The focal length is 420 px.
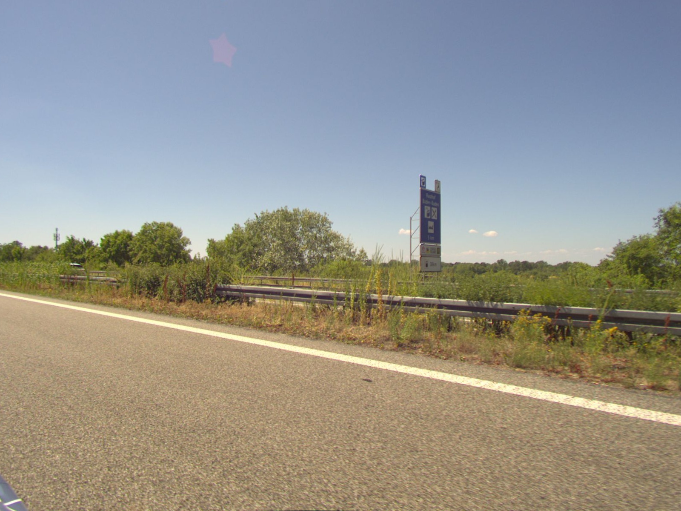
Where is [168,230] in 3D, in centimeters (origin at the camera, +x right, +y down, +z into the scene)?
(-3017, -432, 7259)

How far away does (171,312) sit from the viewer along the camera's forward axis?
1156cm

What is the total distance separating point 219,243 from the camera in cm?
5329

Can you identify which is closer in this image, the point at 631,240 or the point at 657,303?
the point at 657,303

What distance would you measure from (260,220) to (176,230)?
28226mm

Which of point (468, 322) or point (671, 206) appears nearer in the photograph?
point (468, 322)

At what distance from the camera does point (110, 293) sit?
14546 mm

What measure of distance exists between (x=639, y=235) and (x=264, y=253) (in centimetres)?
3662

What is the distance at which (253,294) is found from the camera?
11.4 meters

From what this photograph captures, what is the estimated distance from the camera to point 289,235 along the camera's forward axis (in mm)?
50892

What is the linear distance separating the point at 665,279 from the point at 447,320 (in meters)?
24.3

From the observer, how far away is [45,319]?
1069 cm

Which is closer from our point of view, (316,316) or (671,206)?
(316,316)

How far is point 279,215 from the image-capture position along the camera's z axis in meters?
51.9

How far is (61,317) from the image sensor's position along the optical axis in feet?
36.8

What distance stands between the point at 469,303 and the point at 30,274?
2500cm

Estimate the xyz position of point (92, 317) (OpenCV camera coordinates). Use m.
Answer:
(-6.72, 1.61, 11.10)

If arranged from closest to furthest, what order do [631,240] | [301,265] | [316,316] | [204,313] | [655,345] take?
[655,345], [316,316], [204,313], [631,240], [301,265]

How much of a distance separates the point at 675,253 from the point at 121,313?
1260 inches

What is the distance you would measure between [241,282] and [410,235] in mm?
19844

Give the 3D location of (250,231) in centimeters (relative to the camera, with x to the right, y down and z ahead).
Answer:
(-1176, -299, 5495)

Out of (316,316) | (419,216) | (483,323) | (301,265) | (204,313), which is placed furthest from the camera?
(301,265)

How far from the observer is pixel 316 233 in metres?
51.3
